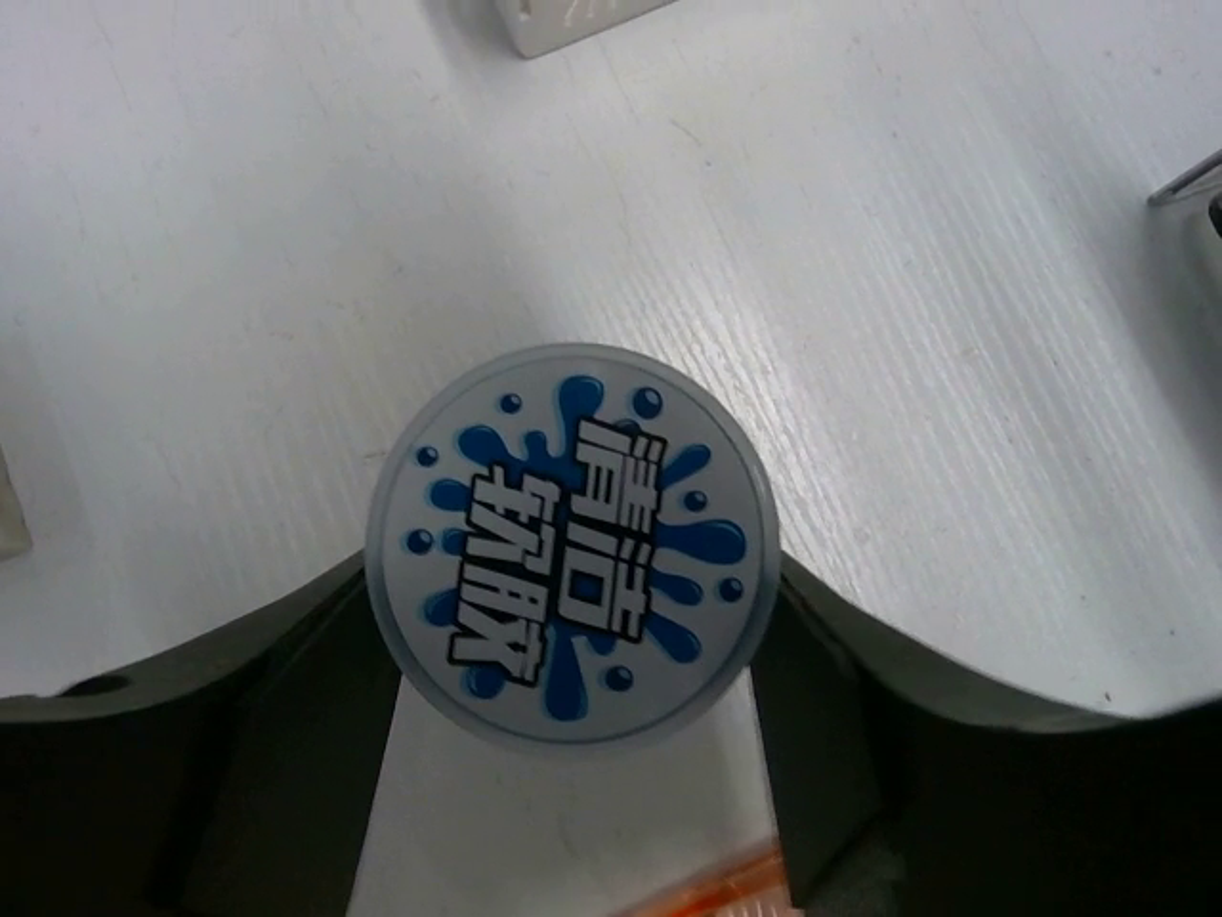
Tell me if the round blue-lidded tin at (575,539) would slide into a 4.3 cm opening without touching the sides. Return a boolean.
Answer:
False
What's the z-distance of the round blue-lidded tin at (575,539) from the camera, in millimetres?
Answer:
About 111 mm from the camera.
